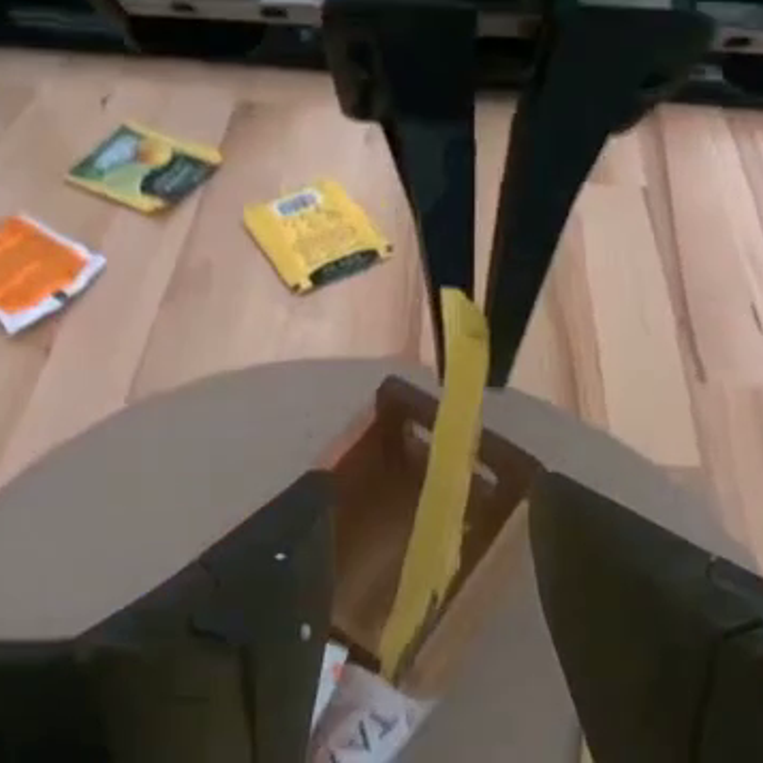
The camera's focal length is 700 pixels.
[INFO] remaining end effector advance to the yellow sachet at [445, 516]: 2.2 centimeters.
